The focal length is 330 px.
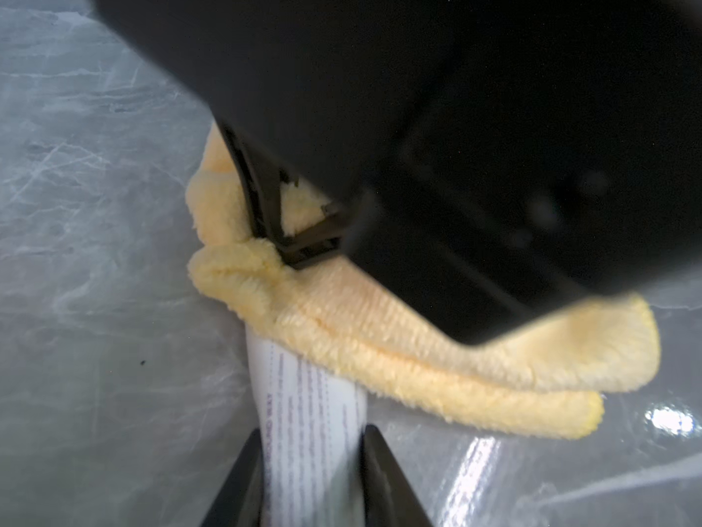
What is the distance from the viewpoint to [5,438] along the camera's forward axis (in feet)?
0.273

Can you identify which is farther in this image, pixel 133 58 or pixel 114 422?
pixel 133 58

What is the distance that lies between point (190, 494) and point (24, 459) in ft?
0.151

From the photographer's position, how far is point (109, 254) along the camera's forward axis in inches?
4.28

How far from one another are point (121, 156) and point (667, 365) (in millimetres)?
222

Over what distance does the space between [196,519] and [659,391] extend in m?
0.158

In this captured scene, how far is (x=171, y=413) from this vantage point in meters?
0.094

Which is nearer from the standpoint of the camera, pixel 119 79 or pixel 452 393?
pixel 452 393

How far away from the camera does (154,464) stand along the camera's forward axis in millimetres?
89

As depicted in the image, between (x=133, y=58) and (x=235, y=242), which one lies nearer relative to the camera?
(x=235, y=242)

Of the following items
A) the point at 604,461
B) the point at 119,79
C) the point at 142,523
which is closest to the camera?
the point at 142,523

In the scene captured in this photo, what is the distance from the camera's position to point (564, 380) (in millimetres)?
96

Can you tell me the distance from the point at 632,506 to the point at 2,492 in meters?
0.180

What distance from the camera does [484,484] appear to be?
4.12 inches

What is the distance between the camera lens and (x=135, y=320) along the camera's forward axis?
10.2 centimetres

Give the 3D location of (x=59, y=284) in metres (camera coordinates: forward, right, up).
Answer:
(0.102, -0.097, -0.007)

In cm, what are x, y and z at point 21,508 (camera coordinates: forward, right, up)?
(7.9, -8.6, -6.0)

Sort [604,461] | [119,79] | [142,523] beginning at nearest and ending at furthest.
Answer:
[142,523], [604,461], [119,79]

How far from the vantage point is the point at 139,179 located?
0.123 m

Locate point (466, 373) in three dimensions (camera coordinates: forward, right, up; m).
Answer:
(0.095, 0.031, -0.028)

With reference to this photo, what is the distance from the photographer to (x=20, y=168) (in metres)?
0.115

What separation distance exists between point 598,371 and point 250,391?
9.9 cm

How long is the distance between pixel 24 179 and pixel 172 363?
0.091 metres
